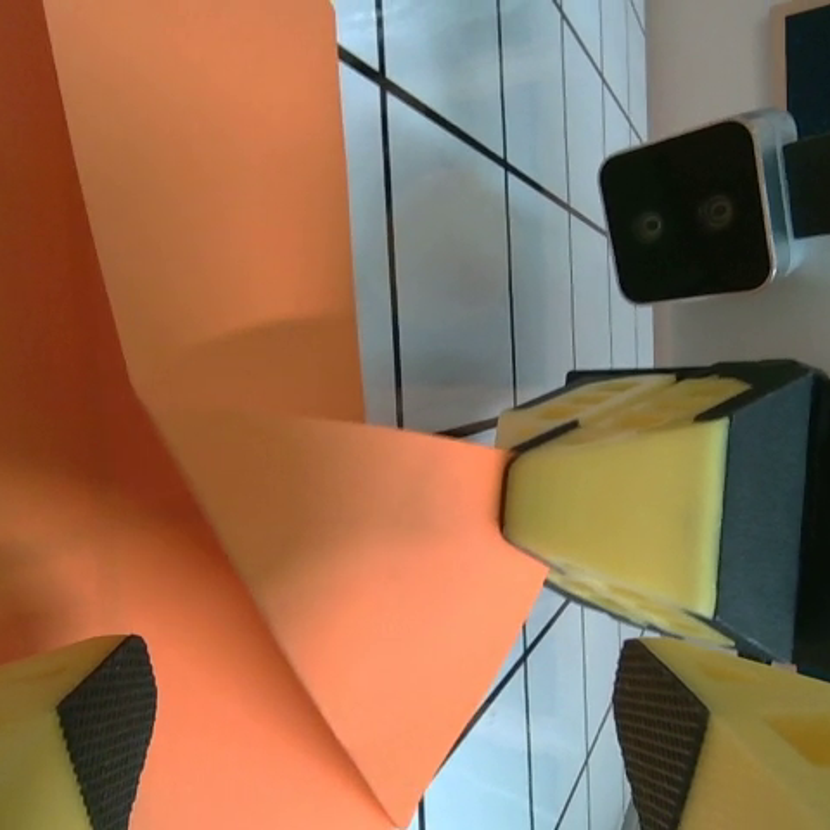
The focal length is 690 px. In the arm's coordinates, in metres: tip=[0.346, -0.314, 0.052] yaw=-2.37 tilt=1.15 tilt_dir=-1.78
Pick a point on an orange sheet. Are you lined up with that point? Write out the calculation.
Orange sheet: pixel (71, 350)
Where the gripper would land if it went straight down: (290, 653)
Offset right in the image: about -0.018 m
Offset up in the image: about 0.046 m
Image right, in the arm's axes = (cos(yaw), sin(yaw)) = (cos(-2.37), sin(-2.37)) = (-0.717, -0.697)
Image up, in the arm's axes = (-sin(yaw), cos(yaw)) = (0.697, -0.717)
Move = offset right * image right + offset up * image up = -0.018 * (-0.717, -0.697) + 0.046 * (0.697, -0.717) = (0.045, -0.020) m
Target = tip + move = (0.346, -0.314) + (0.045, -0.020) = (0.391, -0.334) m
Distance to move = sqrt(0.045^2 + (-0.020)^2) = 0.049 m
Lined up (within 0.02 m)? 0.049 >= 0.02, so no
